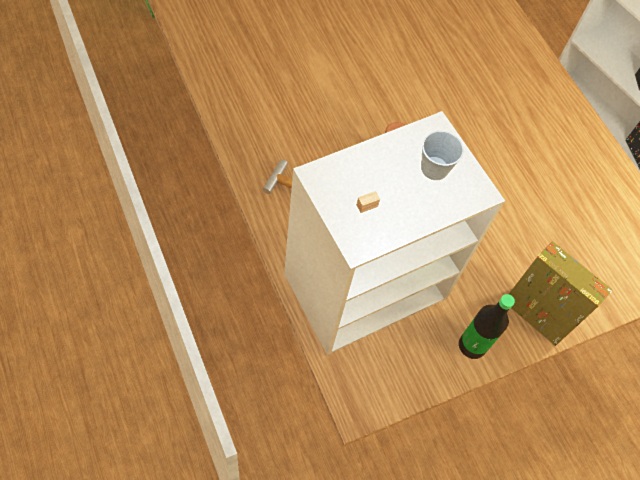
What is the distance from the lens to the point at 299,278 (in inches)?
72.36

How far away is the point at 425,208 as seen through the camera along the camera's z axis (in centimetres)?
150.1

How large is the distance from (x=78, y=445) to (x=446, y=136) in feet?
5.40

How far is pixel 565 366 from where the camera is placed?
267.8 centimetres

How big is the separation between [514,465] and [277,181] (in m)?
1.28

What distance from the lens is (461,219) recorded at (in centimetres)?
149.6

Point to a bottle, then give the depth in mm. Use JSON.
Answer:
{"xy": [486, 328], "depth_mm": 1742}

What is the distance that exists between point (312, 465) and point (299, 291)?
0.83 metres

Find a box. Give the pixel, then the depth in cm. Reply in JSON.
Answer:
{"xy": [557, 293], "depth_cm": 178.6}

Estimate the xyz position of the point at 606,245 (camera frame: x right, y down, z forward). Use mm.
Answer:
(818, 16, 2101)

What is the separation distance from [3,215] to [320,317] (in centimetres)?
157.4

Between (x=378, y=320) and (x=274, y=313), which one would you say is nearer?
(x=378, y=320)

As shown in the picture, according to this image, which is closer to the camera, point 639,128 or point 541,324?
point 541,324

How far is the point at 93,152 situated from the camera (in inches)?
115.72

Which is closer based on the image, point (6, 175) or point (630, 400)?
point (630, 400)

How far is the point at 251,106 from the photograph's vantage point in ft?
7.31

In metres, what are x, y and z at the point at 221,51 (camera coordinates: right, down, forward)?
(-0.310, -0.593, 2.317)

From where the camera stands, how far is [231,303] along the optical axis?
2688 millimetres

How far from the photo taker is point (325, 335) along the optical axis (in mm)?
1818
